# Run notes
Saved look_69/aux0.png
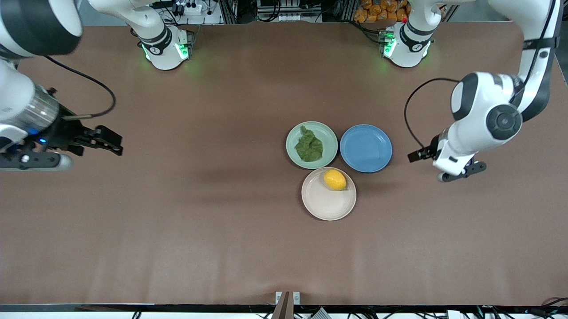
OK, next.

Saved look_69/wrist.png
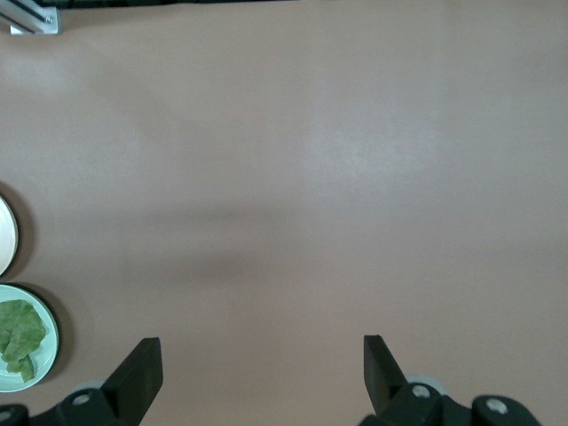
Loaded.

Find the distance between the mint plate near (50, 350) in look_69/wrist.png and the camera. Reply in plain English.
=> Looking through the camera, the mint plate near (50, 350) in look_69/wrist.png is about 0.609 meters away.
